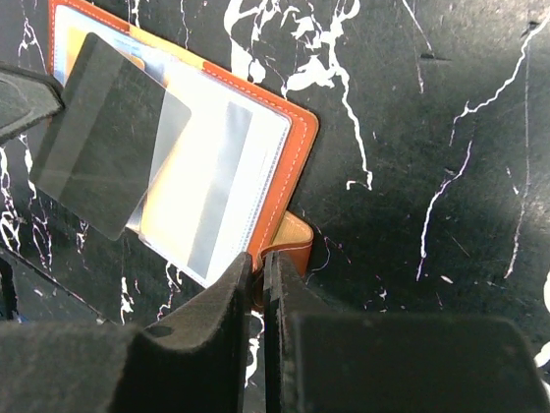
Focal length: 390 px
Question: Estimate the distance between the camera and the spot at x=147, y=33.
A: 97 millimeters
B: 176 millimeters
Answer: B: 176 millimeters

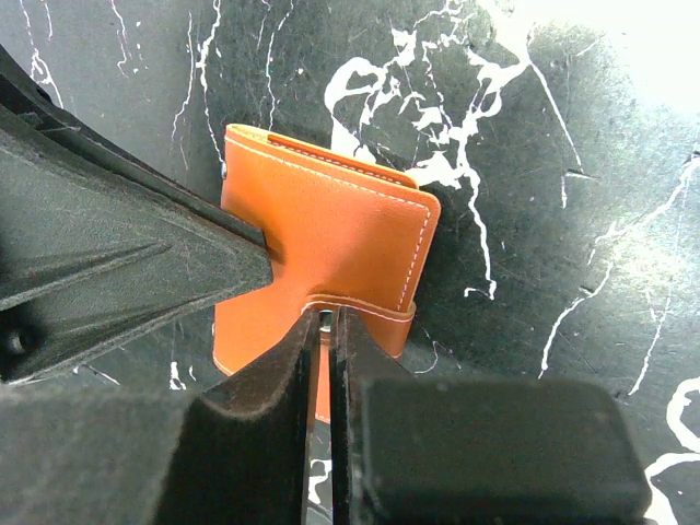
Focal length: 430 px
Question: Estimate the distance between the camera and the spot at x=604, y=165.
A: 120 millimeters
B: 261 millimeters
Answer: A: 120 millimeters

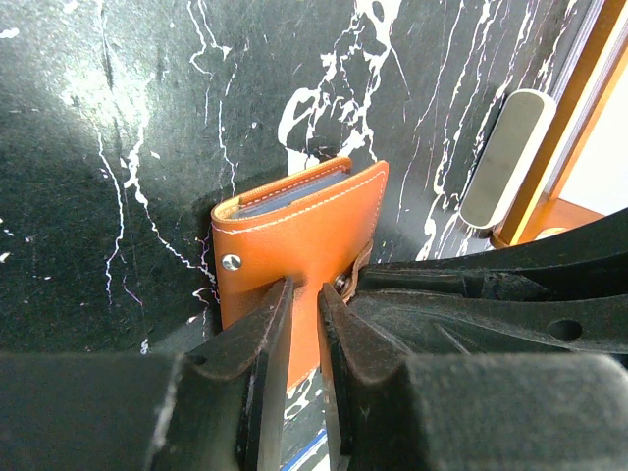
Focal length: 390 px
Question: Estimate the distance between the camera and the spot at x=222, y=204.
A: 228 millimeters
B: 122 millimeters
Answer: B: 122 millimeters

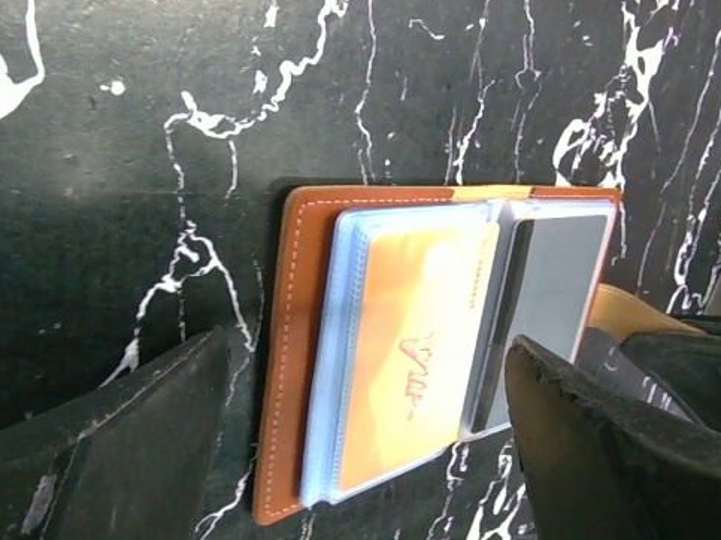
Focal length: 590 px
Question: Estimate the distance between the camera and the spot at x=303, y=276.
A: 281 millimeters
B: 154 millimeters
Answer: B: 154 millimeters

